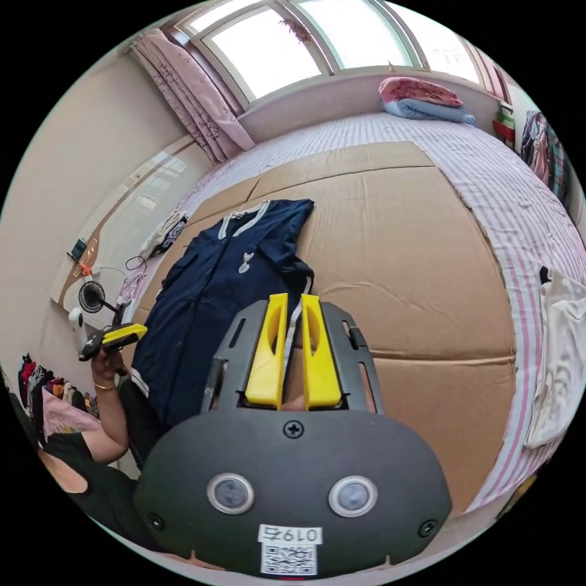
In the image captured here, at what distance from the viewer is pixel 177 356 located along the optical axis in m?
0.461

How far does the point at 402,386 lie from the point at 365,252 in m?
0.292

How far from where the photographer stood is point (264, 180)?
2.932 feet

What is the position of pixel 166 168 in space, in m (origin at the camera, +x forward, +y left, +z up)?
(1.586, 1.859, 1.838)

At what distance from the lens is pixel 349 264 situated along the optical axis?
0.376m

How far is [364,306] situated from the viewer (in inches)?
12.49

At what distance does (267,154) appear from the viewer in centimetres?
141.5

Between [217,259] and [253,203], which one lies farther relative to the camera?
[253,203]

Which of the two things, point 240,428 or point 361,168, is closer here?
point 240,428

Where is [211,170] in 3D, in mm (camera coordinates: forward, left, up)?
(2226, 1444, 2174)

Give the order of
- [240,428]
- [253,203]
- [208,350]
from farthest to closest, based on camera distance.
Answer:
[253,203], [208,350], [240,428]

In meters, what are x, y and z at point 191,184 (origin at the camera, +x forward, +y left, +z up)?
(1.993, 1.613, 1.743)

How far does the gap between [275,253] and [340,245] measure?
0.182 meters

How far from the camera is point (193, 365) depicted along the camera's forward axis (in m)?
0.421

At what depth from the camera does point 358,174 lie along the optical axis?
1.794ft

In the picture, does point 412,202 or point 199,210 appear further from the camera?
point 199,210

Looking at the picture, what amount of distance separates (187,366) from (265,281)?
357 mm

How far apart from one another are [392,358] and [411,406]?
92 mm

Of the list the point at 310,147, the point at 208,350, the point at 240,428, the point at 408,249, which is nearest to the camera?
the point at 240,428

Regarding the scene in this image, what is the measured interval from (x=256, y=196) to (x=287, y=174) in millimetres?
215

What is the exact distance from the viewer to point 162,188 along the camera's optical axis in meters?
1.625

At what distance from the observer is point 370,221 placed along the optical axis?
407 millimetres

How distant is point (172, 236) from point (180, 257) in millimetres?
547
